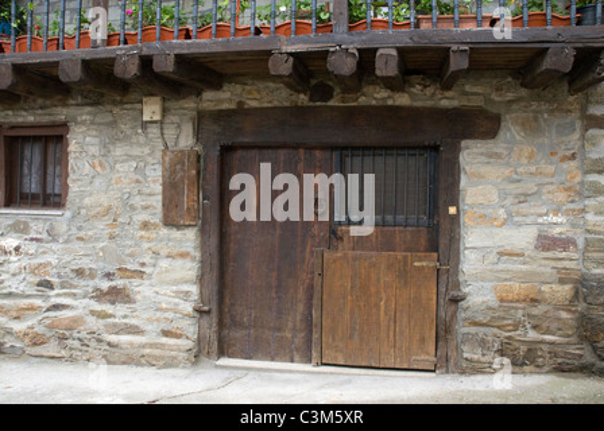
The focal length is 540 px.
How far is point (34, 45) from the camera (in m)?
4.455
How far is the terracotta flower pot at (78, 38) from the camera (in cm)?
440.2
